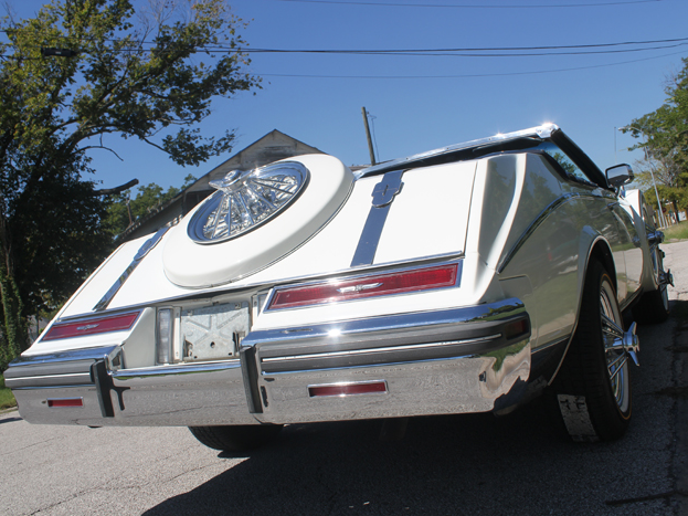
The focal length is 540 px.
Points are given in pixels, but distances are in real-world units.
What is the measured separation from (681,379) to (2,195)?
18361 mm

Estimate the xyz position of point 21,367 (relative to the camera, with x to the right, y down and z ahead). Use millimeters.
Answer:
(-1423, 483, 2407)

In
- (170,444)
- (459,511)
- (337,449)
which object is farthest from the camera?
(170,444)

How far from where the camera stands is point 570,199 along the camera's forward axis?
8.31ft

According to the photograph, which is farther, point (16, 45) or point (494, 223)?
point (16, 45)

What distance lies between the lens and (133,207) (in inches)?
3021

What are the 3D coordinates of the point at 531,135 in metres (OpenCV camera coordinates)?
(1.01, -0.66, 2.88)

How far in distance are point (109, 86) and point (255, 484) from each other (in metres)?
19.2

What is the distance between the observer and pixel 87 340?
7.90 ft

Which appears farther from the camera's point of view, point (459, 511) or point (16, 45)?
point (16, 45)

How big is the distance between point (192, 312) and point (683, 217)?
8321cm

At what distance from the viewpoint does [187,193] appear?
51.2ft

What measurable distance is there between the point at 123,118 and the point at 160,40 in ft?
10.3

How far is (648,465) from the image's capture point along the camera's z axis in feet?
7.13

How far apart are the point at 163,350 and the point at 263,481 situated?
906 millimetres

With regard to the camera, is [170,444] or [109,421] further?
[170,444]

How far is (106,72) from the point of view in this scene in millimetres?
18556

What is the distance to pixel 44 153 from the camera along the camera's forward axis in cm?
1719

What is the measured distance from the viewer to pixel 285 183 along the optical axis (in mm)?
2571

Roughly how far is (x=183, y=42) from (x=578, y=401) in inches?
804

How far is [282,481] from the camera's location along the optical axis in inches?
106

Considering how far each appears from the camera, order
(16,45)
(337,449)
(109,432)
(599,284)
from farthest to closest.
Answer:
1. (16,45)
2. (109,432)
3. (337,449)
4. (599,284)

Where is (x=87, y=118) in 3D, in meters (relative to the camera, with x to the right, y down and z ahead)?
(-8.56, -4.65, 18.17)
